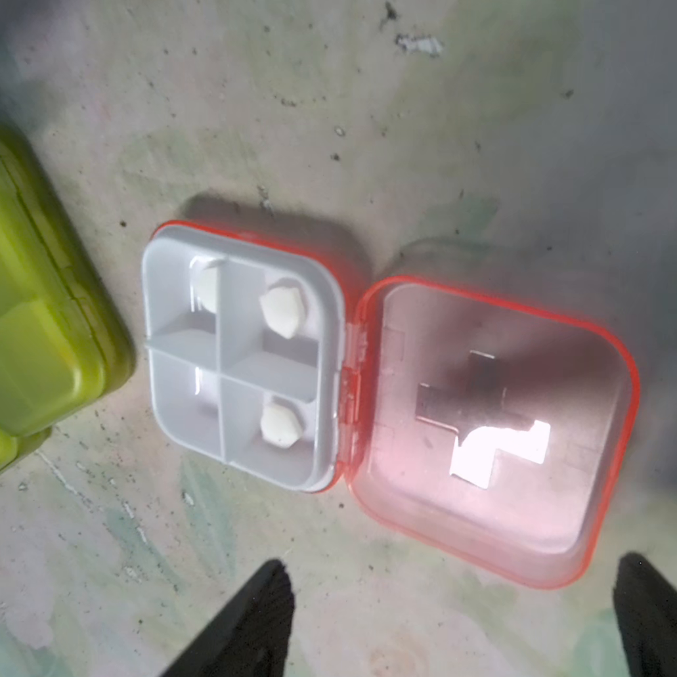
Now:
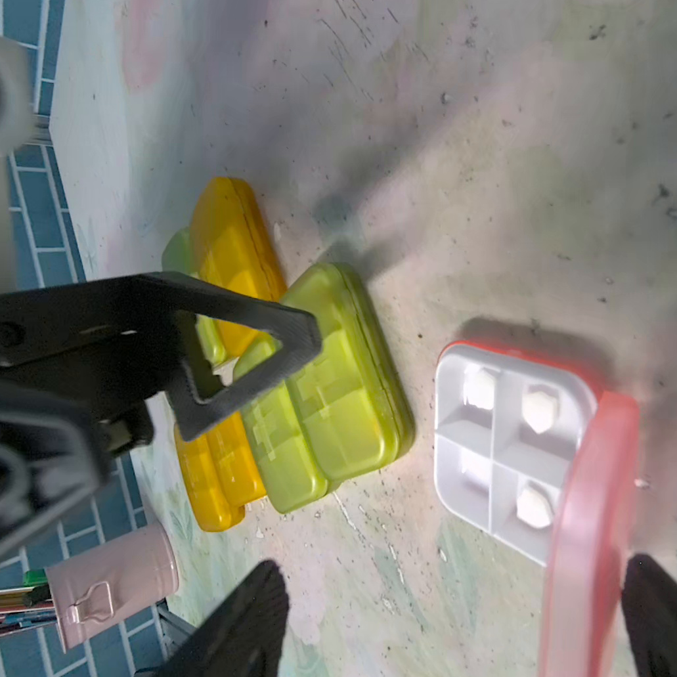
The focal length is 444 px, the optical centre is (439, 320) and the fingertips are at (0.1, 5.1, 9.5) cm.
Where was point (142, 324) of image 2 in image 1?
out of view
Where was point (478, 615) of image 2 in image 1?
[236, 556]
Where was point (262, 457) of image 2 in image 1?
out of view
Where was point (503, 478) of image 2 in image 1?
[239, 395]
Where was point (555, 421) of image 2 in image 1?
[302, 323]
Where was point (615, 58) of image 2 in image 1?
out of view
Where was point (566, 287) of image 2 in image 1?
[294, 143]
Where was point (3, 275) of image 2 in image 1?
out of view
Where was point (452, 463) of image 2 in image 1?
[180, 384]
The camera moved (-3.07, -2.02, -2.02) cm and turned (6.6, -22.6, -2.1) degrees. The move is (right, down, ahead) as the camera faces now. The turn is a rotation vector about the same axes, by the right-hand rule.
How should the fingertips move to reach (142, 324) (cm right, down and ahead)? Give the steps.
In image 1: out of view, so can't triangulate
Estimated depth ≈ 17.3 cm
Right of the camera = (x − centre x) × depth / focal length = (142 − 439) × 17.3 / 444 = -11.6 cm
Down from the camera = (y − centre y) × depth / focal length = (324 − 320) × 17.3 / 444 = 0.2 cm
From the fingertips = (right, down, depth) − fingertips = (-11.6, 0.2, 17.3) − (0.1, 5.1, 9.5) = (-11.7, -4.9, 7.8) cm
Would the fingertips close on that exact spot? no
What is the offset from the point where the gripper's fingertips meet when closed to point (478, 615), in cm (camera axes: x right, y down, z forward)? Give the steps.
In image 1: (236, 556)
Lens distortion: small
With the camera's turn undone = (236, 556) rotated by (-6.6, 22.6, 2.1) degrees = (408, 594)
Disparity in x = 408 − 478 = -70 px
Pixels from centre = 408 − 439 = -31 px
Depth = (focal length × move right − pixels from centre × move ahead) / disparity = (444 × (-3.07) − (-31) × (-2.02)) / (-70) = (-1363.08 − 62.62) / (-70) = -1425.7 / (-70) = 20.4 cm
Right of the camera ≈ 1.7 cm
Down from the camera ≈ 12.7 cm
From the fingertips = (right, down, depth) − fingertips = (1.7, 12.7, 20.4) − (0.1, 5.1, 9.5) = (1.6, 7.6, 10.9) cm
Would the fingertips close on that exact spot? no
